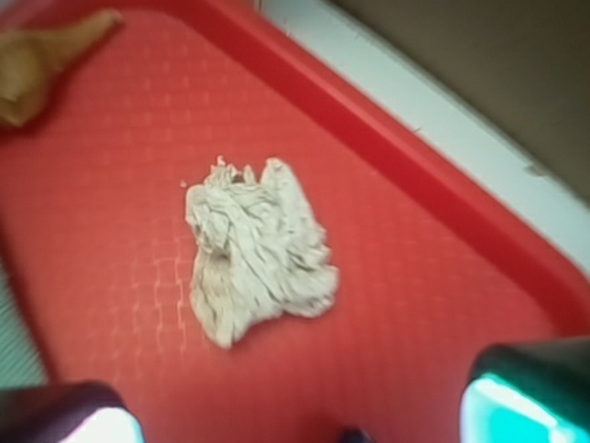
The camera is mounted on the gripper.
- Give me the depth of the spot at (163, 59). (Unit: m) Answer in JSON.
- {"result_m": 0.19}
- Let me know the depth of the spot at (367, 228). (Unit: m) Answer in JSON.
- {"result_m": 0.18}
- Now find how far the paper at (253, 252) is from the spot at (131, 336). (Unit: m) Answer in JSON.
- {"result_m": 0.06}
